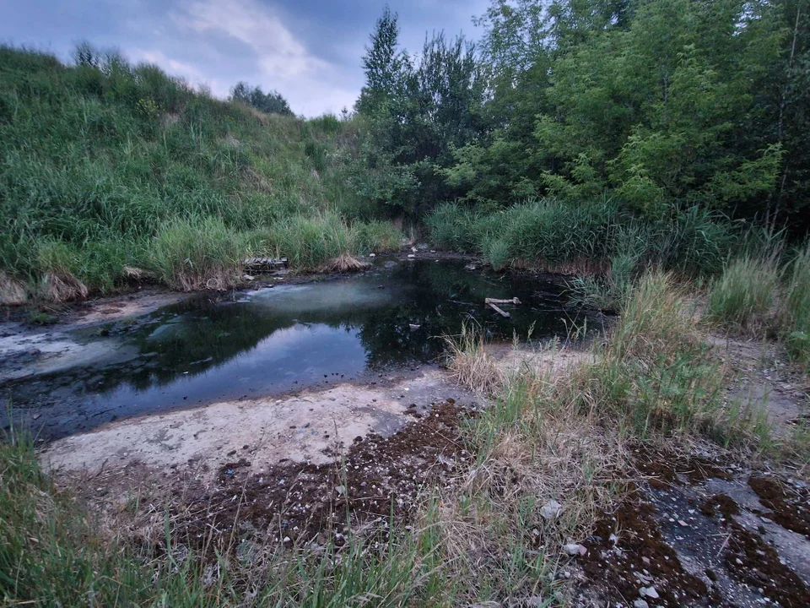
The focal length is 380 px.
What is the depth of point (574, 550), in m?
1.914
